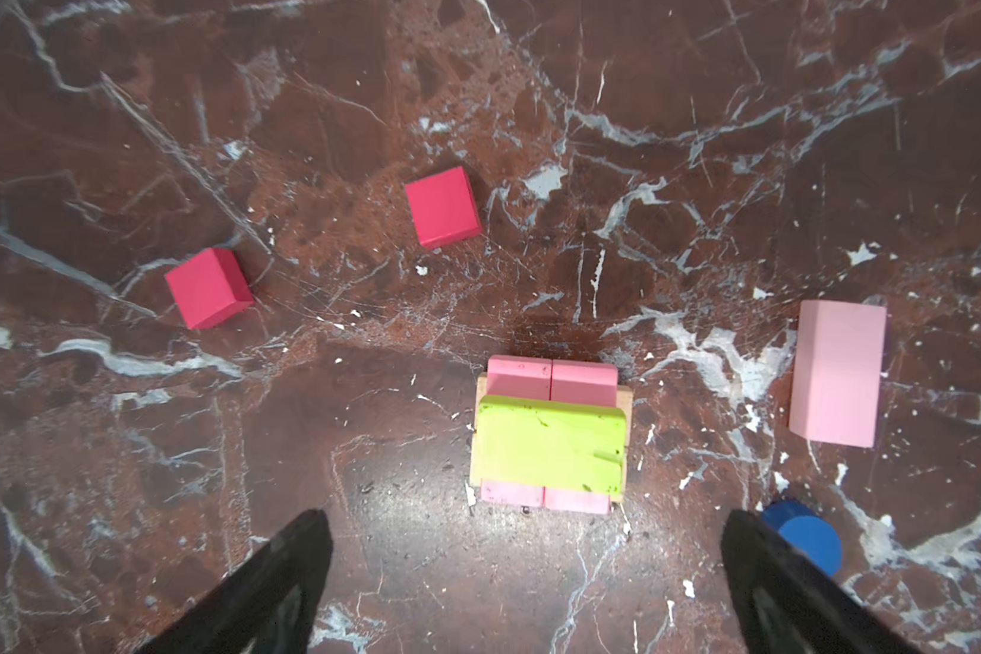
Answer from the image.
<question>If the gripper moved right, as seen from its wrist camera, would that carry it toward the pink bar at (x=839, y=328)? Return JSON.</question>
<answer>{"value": "yes"}</answer>
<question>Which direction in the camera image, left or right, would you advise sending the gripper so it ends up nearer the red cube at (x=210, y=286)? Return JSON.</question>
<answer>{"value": "left"}</answer>
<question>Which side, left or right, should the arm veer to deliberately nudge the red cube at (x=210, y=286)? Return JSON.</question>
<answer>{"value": "left"}</answer>
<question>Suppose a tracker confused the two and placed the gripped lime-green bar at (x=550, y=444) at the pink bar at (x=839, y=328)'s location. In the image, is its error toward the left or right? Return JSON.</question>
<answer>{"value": "right"}</answer>
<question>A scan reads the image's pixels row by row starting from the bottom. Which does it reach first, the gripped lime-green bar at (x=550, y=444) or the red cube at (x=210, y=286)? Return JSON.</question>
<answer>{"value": "the gripped lime-green bar"}</answer>
